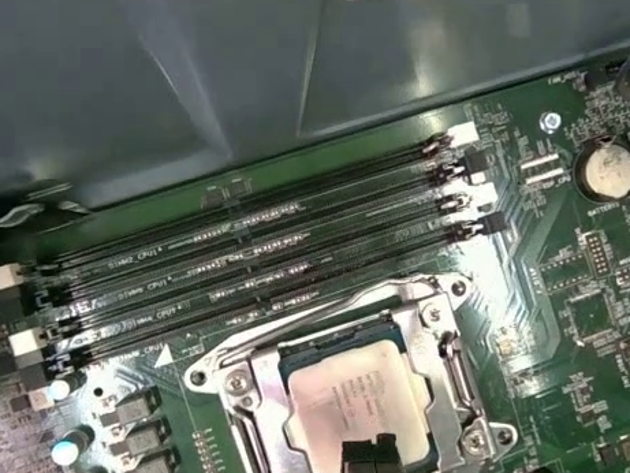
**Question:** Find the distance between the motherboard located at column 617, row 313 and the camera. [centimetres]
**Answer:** About 19.4cm.

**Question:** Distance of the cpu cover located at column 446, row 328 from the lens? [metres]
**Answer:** About 0.183m.

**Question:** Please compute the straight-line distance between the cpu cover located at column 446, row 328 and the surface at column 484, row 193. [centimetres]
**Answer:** About 4.8cm.

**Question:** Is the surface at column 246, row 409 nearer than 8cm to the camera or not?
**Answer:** No.

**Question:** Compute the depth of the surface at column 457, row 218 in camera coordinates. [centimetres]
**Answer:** About 18.6cm.

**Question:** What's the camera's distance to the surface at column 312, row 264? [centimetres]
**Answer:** About 18.4cm.

